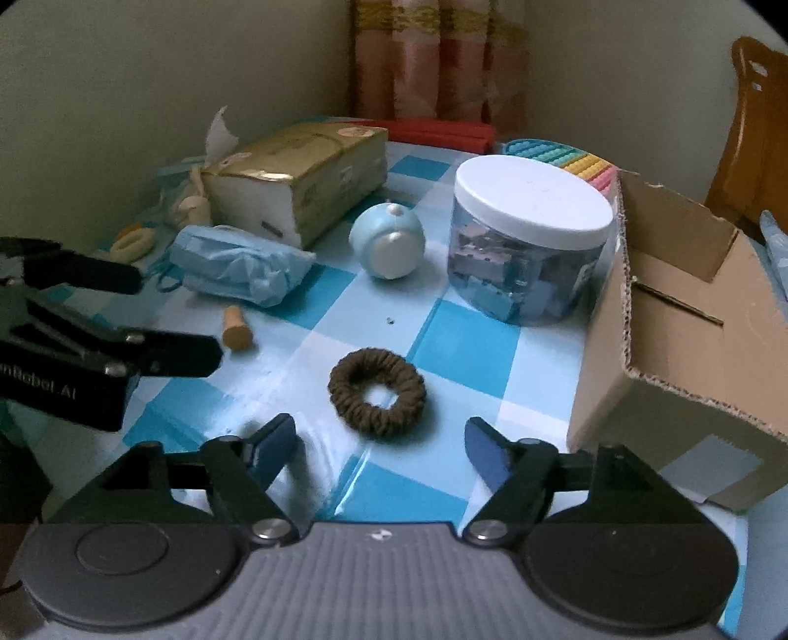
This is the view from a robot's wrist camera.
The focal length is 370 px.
### A box must be placed so both the jar near (529, 225) and the pale blue face mask near (220, 261) are to its right in the image. Which one should it sit just beside, the pale blue face mask near (220, 261) or the jar near (529, 225)?
the pale blue face mask

### If the camera image were flipped horizontally, on which side of the jar near (529, 225) would the brown scrunchie near (362, 368) appear, right or left?
right

### Imagine showing someone this image flipped left-to-right; which object would they see farther right, the pale blue face mask near (220, 261) or the brown scrunchie near (362, 368)?
the pale blue face mask

### Reading the photo row by row from the bottom, which of the jar near (529, 225) or the brown scrunchie near (362, 368) would you reach first?
the brown scrunchie

### Treating the picture as a map oriented with south at the top, which is further south: the jar near (529, 225) or the brown scrunchie near (362, 368)?
the jar

### Nudging the cardboard box near (685, 369) so it sits further from the image's vertical centre line means moving it which way, left or right?
right

